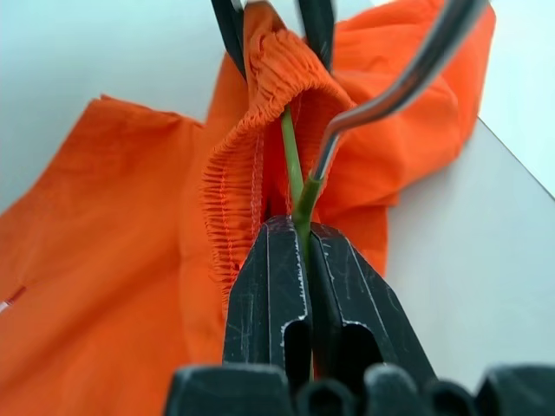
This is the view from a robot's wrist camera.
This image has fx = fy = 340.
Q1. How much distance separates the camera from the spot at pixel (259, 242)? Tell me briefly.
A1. Along the camera's viewing axis, the spot at pixel (259, 242) is 7.3 cm out.

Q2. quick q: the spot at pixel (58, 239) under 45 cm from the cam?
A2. Yes

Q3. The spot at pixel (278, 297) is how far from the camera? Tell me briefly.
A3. Looking through the camera, the spot at pixel (278, 297) is about 6.1 cm away.

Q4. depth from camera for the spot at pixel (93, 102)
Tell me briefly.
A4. The camera sees the spot at pixel (93, 102) at a depth of 24.8 cm.

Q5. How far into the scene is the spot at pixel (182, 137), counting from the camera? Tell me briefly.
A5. The camera sees the spot at pixel (182, 137) at a depth of 25.5 cm.

